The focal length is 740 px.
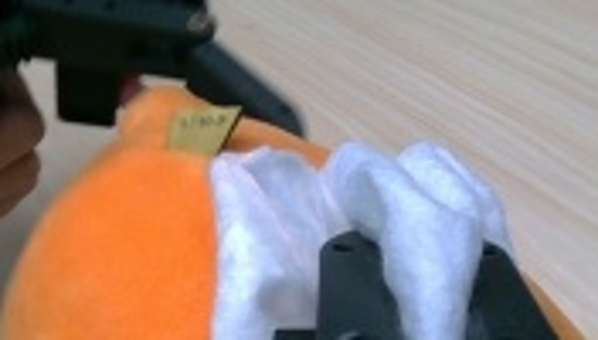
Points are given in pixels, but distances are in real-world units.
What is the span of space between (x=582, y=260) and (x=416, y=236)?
18.2cm

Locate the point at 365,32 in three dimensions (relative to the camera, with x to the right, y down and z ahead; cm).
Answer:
(3.5, -7.0, 38.6)

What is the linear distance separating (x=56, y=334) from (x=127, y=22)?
0.114 meters

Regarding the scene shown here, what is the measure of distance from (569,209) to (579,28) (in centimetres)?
12.6

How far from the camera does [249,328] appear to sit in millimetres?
94

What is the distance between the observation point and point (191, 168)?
0.418 feet

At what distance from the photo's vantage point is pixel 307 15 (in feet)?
1.338

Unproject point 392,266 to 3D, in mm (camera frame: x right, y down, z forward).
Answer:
(11, 12, 89)

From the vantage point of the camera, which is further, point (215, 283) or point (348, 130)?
point (348, 130)

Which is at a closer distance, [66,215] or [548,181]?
[66,215]

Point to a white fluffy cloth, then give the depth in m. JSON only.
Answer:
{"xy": [412, 212], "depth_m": 0.091}

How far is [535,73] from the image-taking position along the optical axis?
335 millimetres

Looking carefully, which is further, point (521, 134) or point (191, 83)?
point (521, 134)

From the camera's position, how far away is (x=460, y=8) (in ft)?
1.274

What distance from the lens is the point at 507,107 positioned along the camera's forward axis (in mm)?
320

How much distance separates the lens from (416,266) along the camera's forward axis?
0.087 metres

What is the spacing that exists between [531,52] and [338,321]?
0.979 feet

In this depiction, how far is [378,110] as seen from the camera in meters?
0.333
